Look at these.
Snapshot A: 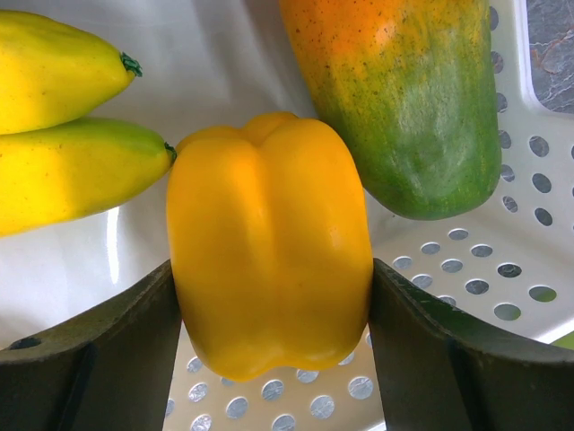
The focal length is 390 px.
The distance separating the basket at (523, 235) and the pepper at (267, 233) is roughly 0.112 meters.
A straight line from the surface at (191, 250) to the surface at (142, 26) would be 0.084 meters long.
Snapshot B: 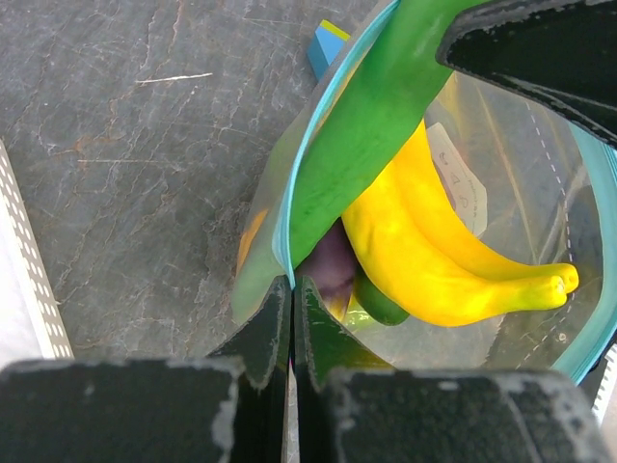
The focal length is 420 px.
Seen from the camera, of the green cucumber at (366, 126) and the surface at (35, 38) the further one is the surface at (35, 38).
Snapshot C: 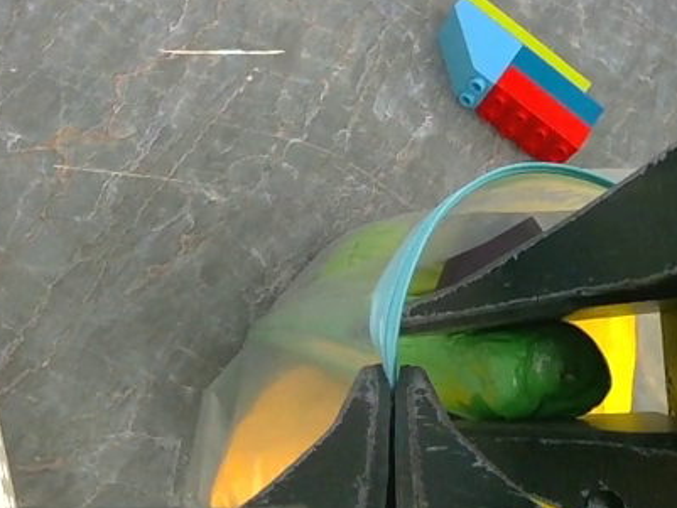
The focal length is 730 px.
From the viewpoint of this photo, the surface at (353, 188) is 0.420 meters away.
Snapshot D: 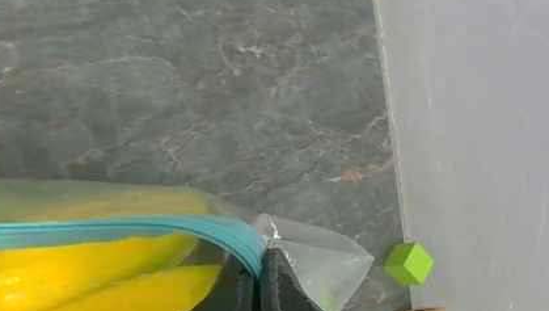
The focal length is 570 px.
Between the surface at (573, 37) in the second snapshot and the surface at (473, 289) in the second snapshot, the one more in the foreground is the surface at (573, 37) in the second snapshot.
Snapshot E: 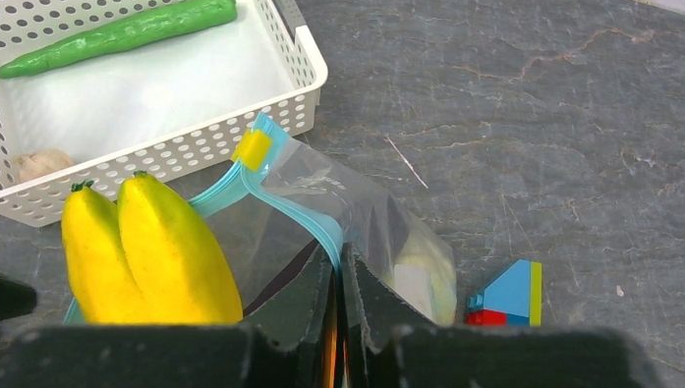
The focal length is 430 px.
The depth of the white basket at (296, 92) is 0.346 meters.
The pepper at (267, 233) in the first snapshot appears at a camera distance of 0.111 meters.
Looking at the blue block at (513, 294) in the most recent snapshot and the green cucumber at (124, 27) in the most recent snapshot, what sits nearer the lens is the blue block.
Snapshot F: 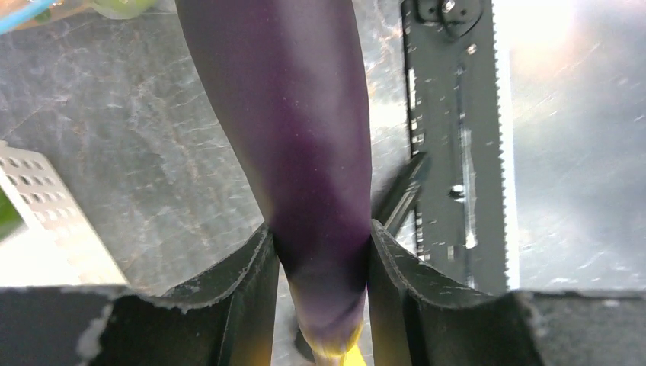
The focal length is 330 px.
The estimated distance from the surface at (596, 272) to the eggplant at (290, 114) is 0.504 meters.
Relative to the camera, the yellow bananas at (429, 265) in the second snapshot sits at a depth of 0.199 meters.
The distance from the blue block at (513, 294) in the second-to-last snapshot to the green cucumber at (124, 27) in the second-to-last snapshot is 0.444 meters.
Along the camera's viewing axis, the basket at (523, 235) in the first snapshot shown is 0.158 meters out.
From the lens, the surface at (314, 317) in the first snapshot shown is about 0.115 meters away.
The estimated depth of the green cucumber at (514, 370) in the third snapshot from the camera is 0.154 meters.
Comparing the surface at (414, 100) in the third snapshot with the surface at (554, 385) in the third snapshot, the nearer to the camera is the surface at (554, 385) in the third snapshot.
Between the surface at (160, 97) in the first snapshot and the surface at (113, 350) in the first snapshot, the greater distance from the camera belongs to the surface at (160, 97) in the first snapshot.
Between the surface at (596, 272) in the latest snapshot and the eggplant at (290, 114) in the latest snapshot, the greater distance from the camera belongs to the surface at (596, 272) in the latest snapshot.
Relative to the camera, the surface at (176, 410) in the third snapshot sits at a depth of 0.359 meters.
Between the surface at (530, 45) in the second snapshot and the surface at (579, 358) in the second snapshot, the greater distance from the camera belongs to the surface at (579, 358) in the second snapshot.
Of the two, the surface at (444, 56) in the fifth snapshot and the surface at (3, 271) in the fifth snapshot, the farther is the surface at (444, 56) in the fifth snapshot.
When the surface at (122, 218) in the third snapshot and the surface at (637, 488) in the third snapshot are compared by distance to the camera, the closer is the surface at (637, 488) in the third snapshot.
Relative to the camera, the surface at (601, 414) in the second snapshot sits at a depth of 0.407 meters.
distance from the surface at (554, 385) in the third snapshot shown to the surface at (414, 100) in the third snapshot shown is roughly 0.320 meters
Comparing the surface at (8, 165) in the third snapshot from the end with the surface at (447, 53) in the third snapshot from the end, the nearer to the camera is the surface at (8, 165) in the third snapshot from the end.
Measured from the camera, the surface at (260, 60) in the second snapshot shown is 0.409 meters away.
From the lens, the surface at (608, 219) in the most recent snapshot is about 0.423 meters away.
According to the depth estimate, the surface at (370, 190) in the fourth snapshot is 0.464 meters from the camera.
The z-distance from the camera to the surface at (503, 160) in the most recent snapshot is 0.388 meters.
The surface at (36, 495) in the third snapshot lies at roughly 0.335 meters from the camera.
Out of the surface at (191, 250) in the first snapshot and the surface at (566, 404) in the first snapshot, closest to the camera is the surface at (566, 404) in the first snapshot.
